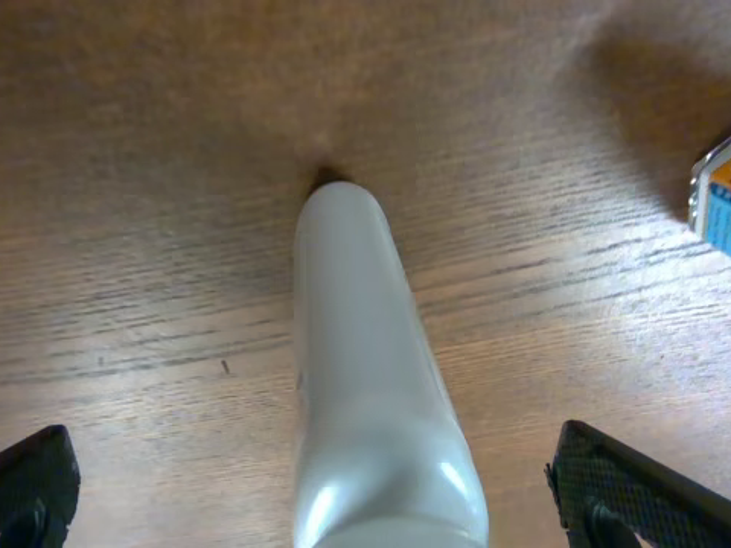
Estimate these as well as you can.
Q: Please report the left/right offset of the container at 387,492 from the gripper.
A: 1.0 cm to the right
